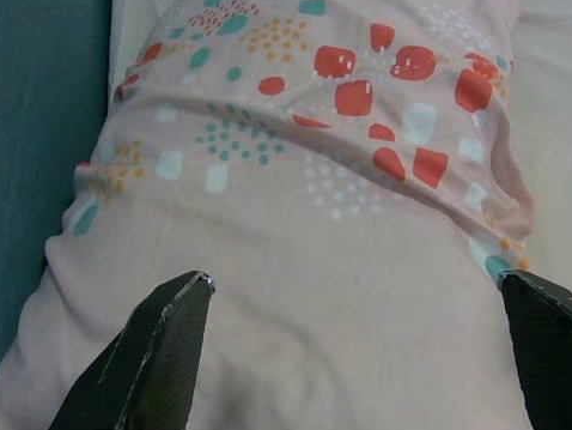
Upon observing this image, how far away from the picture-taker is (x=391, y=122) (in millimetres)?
327

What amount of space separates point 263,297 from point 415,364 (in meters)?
0.090

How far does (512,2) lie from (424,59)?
0.668 feet

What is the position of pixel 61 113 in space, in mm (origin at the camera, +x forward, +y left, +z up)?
(474, 206, 94)

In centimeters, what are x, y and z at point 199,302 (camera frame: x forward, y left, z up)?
(10.6, 1.8, -1.9)

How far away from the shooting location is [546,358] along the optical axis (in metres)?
0.084

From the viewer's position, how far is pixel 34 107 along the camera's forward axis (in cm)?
42.5

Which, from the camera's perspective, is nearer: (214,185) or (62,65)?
(214,185)

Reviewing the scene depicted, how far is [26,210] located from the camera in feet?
1.261

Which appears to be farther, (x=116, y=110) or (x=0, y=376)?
(x=116, y=110)

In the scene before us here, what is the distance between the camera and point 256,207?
0.308 m

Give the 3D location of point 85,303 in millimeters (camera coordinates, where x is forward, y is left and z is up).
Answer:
(292, 116, -52)

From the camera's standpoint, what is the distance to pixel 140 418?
0.236 feet

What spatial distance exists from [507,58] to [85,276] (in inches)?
13.82

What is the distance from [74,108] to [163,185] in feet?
0.772

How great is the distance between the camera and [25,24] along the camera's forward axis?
1.441 feet

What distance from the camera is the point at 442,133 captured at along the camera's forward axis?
1.066 ft

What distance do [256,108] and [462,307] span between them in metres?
0.187

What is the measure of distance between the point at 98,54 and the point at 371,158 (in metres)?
0.435

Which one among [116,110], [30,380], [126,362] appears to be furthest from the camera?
[116,110]

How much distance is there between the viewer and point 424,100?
0.332 m

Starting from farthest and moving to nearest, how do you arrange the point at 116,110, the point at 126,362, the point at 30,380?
1. the point at 116,110
2. the point at 30,380
3. the point at 126,362
